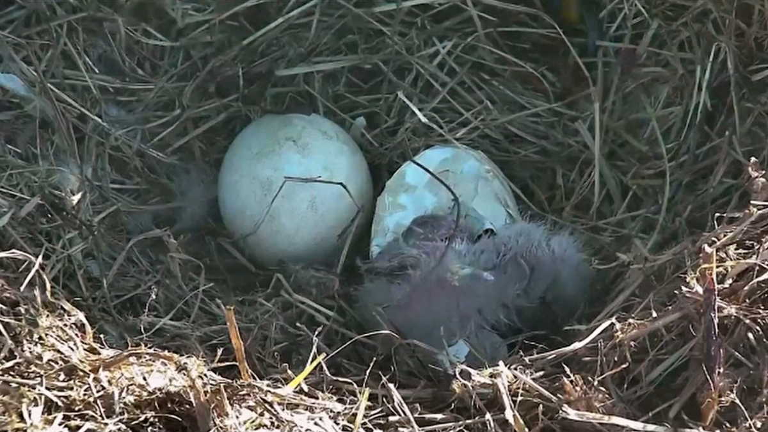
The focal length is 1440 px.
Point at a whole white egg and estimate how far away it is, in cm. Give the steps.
Pixel: (290, 201)
Opposite edges: (242, 248), (344, 130)
Span in the image = √((344 − 242)² + (248 − 130)²) = 156 px
Real span ≈ 5.6 cm
Distance from the camera = focal length × real span ÷ span in the image = 1440 × 5.6 ÷ 156 = 51.7 cm
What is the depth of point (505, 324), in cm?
49.3
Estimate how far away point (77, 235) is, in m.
0.515
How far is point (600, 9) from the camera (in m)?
0.575
